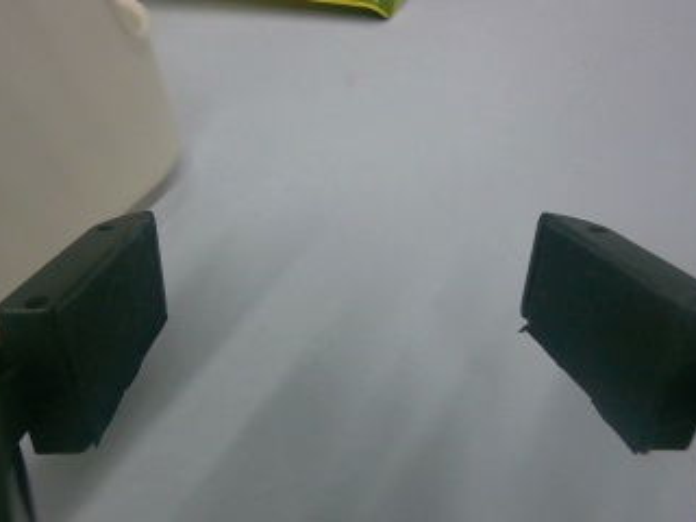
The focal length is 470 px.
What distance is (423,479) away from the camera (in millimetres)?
113

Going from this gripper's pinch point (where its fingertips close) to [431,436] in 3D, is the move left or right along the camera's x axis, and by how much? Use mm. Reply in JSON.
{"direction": "right", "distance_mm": 24}

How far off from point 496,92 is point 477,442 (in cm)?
13.8

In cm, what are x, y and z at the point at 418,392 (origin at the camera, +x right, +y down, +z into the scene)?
(1.8, 3.5, 12.5)

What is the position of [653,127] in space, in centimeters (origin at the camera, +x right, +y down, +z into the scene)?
(11.3, -5.0, 18.2)

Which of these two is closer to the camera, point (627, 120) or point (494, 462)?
point (494, 462)

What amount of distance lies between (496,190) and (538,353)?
0.059 meters

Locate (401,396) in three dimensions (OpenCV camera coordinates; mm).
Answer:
(14, 36, 125)

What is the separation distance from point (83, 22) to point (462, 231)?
0.390 feet

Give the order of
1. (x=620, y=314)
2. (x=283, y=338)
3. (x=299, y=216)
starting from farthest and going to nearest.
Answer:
(x=299, y=216) > (x=283, y=338) > (x=620, y=314)

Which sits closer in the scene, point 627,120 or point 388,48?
point 627,120

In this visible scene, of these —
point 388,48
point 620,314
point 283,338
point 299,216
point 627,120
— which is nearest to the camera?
point 620,314

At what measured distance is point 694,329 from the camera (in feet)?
0.226

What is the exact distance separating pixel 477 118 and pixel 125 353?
15.4 centimetres

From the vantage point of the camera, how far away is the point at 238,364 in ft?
0.422

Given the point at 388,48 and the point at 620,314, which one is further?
the point at 388,48

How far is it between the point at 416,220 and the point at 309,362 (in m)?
0.059

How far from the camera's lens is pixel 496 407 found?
124 mm

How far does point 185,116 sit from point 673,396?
180 millimetres

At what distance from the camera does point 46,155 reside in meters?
0.113

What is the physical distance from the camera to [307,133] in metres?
0.181

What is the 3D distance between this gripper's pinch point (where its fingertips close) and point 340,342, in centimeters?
3.7

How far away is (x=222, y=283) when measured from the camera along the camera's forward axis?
0.143 meters

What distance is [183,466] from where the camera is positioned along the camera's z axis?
4.47 inches

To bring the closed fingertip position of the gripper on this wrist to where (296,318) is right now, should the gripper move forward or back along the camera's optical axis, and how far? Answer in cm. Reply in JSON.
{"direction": "forward", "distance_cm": 2.9}

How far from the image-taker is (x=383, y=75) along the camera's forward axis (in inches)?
7.90

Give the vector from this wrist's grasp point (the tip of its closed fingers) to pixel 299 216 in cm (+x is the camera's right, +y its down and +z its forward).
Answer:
(-1.4, -1.0, 5.1)
